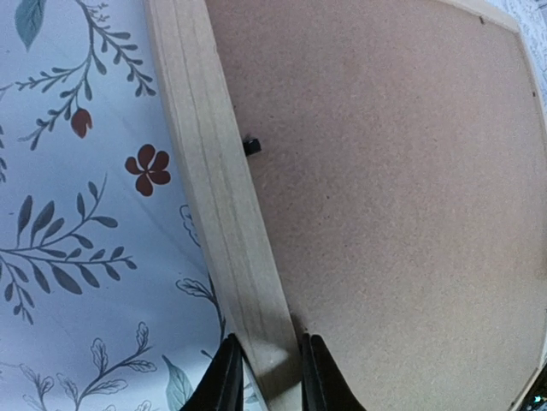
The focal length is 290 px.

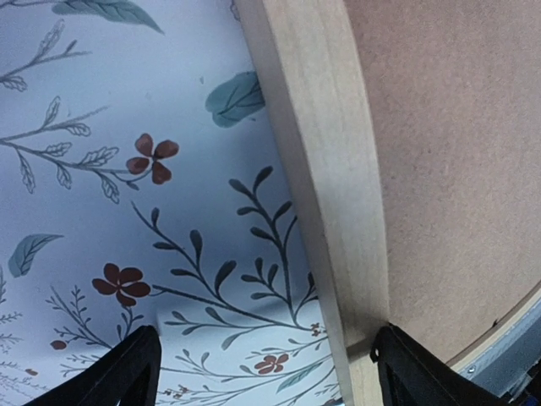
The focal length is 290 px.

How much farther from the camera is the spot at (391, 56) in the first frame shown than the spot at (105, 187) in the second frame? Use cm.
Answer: 4.6 centimeters.
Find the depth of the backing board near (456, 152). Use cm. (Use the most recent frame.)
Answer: 9.5 centimeters.
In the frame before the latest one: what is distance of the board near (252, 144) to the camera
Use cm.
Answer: 10.0 centimeters.
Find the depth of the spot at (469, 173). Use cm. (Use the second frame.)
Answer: 10.0 centimeters.
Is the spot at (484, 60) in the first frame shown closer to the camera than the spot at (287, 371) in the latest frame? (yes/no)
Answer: No.
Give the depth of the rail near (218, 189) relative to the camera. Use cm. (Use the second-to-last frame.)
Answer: 8.4 centimeters.
